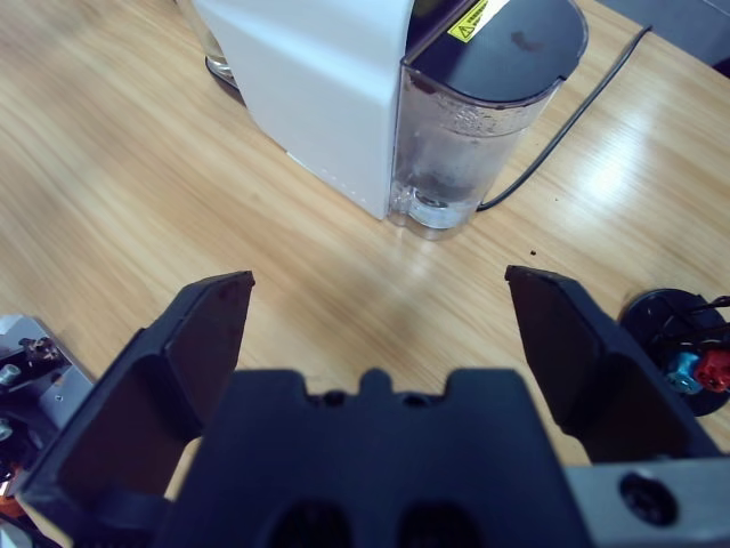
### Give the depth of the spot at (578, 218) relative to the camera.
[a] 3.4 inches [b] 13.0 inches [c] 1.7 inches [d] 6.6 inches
[b]

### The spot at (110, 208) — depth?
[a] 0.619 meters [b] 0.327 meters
[b]

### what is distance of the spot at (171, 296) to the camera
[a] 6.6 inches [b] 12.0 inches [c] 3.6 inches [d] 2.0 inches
[b]

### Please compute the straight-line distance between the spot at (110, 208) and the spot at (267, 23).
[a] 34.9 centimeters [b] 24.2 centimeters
[b]

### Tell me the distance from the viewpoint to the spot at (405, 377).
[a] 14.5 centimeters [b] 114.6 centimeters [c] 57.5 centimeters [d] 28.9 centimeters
[d]

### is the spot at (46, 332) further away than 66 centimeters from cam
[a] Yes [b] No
[b]

